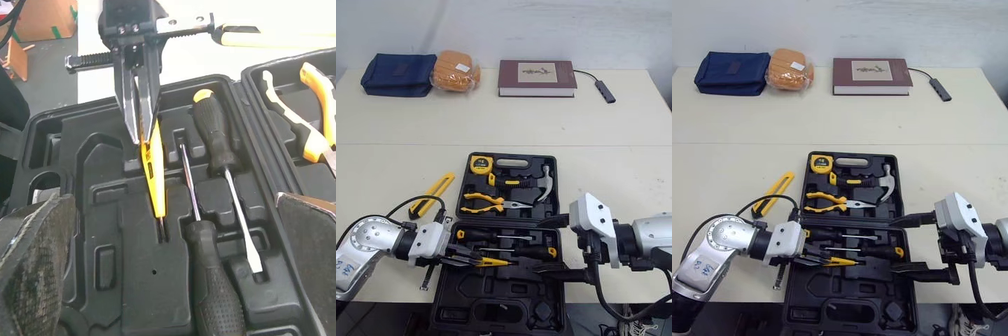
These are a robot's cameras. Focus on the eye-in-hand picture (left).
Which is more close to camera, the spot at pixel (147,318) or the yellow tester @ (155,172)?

The spot at pixel (147,318)

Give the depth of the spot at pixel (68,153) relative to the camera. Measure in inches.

9.3 inches

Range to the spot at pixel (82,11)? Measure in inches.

16.6 inches

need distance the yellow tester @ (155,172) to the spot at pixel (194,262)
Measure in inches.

2.7 inches

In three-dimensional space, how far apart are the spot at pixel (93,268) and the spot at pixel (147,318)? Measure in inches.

1.9 inches

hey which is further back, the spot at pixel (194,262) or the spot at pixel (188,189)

The spot at pixel (188,189)

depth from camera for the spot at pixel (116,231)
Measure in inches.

7.8 inches

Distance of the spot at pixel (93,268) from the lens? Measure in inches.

7.2 inches

